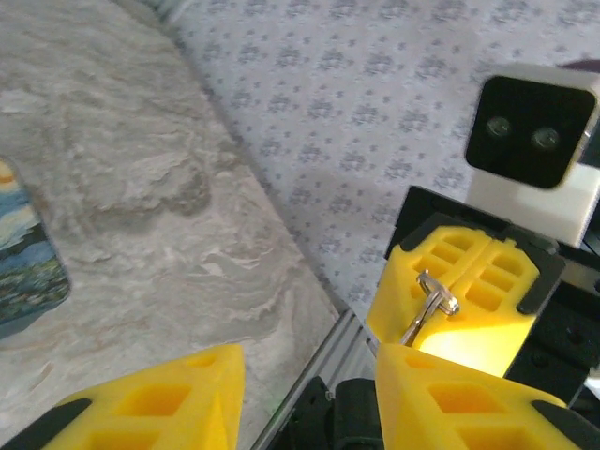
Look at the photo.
Not the pixel distance, the real one: how far is point (493, 149) from point (41, 326)? Reply in plain English.
The estimated distance from point (41, 326) to point (493, 149) is 37.2 cm.

How far is point (565, 134) from where the picture was taken? Reply in plain English.
Point (565, 134) is at a depth of 13.8 cm.

which of point (505, 197) and point (427, 393) does the camera see from farther away
Reply in plain English.
For point (505, 197) versus point (427, 393), the deeper object is point (505, 197).

Check whether the distance from the camera to point (41, 326) is below 52 cm.
Yes.

